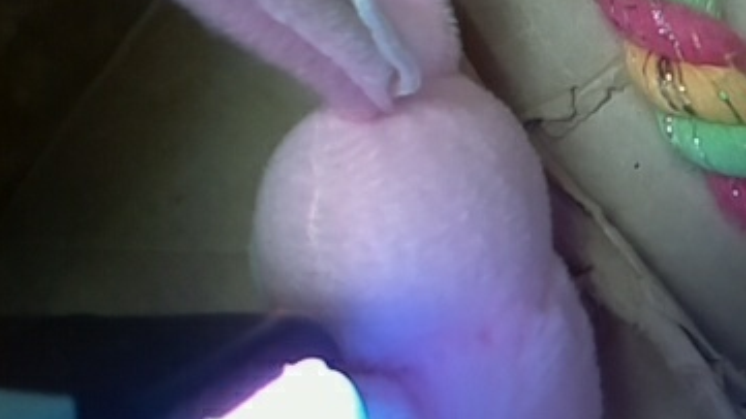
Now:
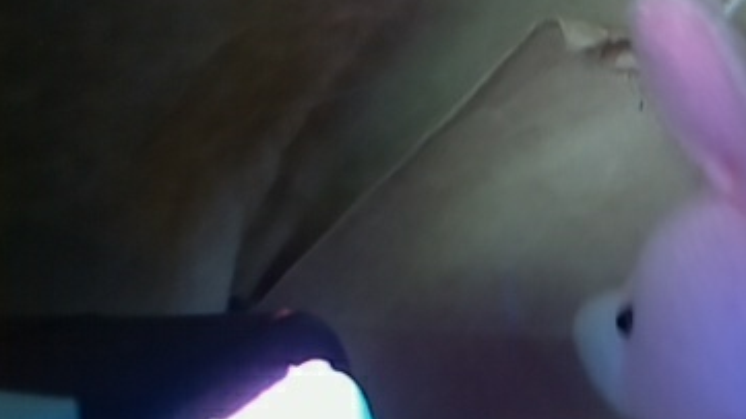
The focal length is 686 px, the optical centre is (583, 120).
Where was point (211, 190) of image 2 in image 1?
out of view
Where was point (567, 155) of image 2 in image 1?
hidden
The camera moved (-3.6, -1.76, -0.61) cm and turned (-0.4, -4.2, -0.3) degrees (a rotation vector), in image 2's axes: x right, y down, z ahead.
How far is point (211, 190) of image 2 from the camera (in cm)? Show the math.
Same point in image 1: out of view, so can't triangulate
Depth by eye ≈ 10.5 cm
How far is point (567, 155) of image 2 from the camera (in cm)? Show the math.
Same point in image 1: hidden, so can't triangulate
Depth by eye ≈ 12.2 cm
